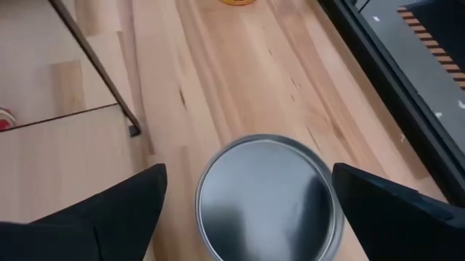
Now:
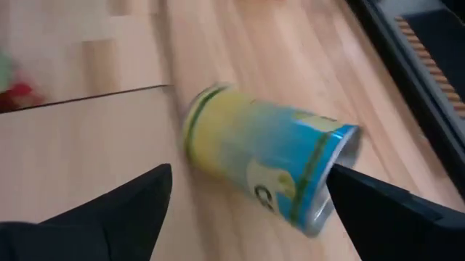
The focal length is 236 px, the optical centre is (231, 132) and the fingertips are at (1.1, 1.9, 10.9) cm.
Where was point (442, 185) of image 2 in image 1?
[423, 185]
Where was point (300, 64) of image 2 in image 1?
[269, 70]
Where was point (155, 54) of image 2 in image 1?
[123, 72]
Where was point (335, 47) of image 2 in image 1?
[306, 47]
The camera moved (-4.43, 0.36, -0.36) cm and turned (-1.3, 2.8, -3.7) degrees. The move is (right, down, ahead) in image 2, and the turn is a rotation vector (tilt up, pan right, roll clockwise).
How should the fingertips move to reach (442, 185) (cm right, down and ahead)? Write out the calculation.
Same point in image 1: (423, 185)
Lens distortion: small
Corrected for the turn = (423, 185) rotated by (1.3, -2.8, 3.7) degrees = (400, 189)
Disparity in x = 400 - 442 = -42 px
Pixels from centre = 400 - 231 = 169 px
Depth = (focal length * move right - pixels from centre * move ahead) / disparity = (236 * (-4.43) - 169 * (-0.36)) / (-42) = (-1045.48 - (-60.84)) / (-42) = -984.64 / (-42) = 23.4 cm
Right of the camera: about 21.2 cm
Down from the camera: about 5.4 cm
Offset = (right, down, depth) - fingertips = (21.2, 5.4, 23.4) - (1.1, 1.9, 10.9) = (20.1, 3.5, 12.5) cm
Would closing now pinch that exact spot? no
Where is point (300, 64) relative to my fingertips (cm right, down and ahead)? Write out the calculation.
Same point in image 1: (269, 70)
Lens distortion: small
Corrected for the turn = (269, 70) rotated by (1.3, -2.8, 3.7) degrees = (262, 67)
Disparity in x = 262 - 300 = -38 px
Pixels from centre = 262 - 231 = 31 px
Depth = (focal length * move right - pixels from centre * move ahead) / disparity = (236 * (-4.43) - 31 * (-0.36)) / (-38) = (-1045.48 - (-11.16)) / (-38) = -1034.32 / (-38) = 27.2 cm
Right of the camera = (x - centre x) * depth / focal length = (300 - 231) * 27.2 / 236 = 8.0 cm
Down from the camera = (y - centre y) * depth / focal length = (64 - 132) * 27.2 / 236 = -7.8 cm
Offset = (right, down, depth) - fingertips = (8.0, -7.8, 27.2) - (1.1, 1.9, 10.9) = (6.9, -9.7, 16.3) cm
Would closing now pinch that exact spot? no
